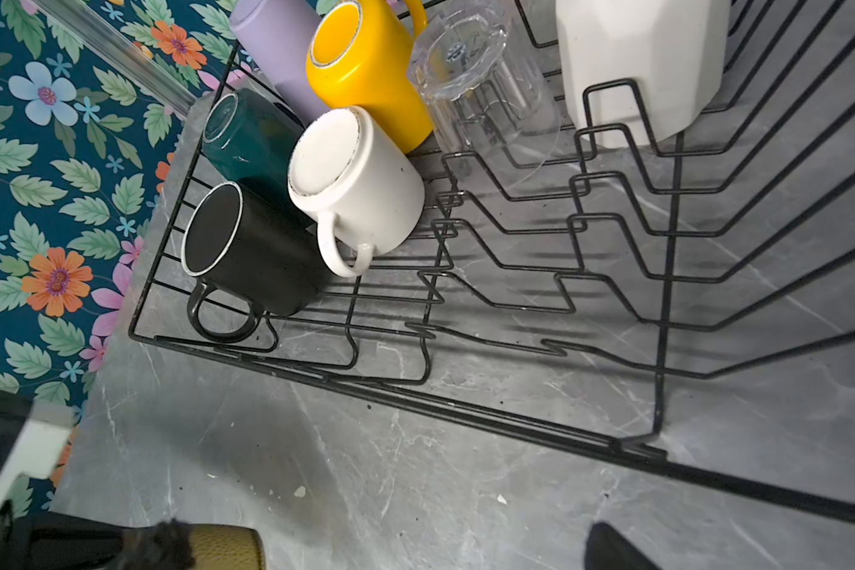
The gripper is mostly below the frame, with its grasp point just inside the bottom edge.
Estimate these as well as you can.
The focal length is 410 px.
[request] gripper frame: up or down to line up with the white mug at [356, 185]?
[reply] up
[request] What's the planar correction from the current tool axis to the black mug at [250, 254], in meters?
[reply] 0.096 m to the left, 0.022 m down
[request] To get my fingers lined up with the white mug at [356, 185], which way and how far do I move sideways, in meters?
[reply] 0.011 m to the left
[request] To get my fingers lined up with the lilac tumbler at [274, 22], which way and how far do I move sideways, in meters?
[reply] 0.081 m to the left
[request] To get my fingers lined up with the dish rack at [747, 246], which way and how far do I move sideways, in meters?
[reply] 0.211 m to the right
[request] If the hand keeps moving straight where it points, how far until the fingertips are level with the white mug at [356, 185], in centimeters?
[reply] about 22.9 cm
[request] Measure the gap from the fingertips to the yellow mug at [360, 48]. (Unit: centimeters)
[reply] about 29.7 cm
